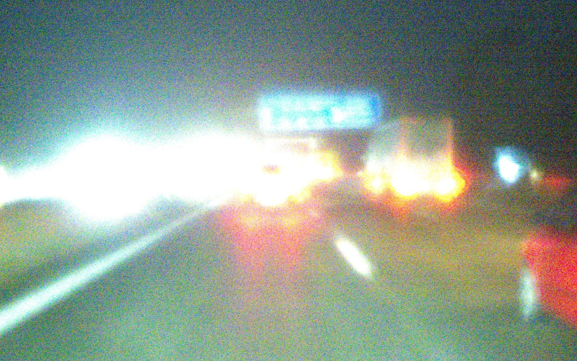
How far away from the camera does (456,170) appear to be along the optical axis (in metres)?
51.1

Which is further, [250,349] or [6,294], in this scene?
[6,294]

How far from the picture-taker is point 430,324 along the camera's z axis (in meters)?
10.7

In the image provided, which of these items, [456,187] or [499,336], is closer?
[499,336]

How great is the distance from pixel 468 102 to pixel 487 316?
40992mm

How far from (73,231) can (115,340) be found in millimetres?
9690

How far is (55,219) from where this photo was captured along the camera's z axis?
17778 mm

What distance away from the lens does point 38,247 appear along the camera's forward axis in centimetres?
1664

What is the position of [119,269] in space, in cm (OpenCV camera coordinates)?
(-252, 131, 1614)

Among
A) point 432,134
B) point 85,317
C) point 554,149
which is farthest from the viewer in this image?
point 554,149

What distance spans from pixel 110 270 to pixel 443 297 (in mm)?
5525

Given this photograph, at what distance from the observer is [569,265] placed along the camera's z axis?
892 centimetres

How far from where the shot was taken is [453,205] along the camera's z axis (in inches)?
2023

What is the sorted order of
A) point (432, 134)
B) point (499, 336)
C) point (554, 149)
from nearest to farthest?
1. point (499, 336)
2. point (432, 134)
3. point (554, 149)

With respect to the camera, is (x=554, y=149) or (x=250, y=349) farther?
(x=554, y=149)

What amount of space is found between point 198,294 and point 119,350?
3.79 meters

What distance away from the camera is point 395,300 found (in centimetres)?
1261

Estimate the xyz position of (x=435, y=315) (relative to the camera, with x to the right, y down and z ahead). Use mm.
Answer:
(1522, 1384, 11241)

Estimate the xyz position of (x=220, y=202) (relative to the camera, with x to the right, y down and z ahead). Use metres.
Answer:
(-2.06, 0.66, 33.02)

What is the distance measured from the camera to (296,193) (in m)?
33.1

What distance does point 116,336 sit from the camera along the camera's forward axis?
9551mm

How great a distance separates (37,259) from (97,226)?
558 centimetres

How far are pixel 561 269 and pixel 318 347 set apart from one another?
2.13m
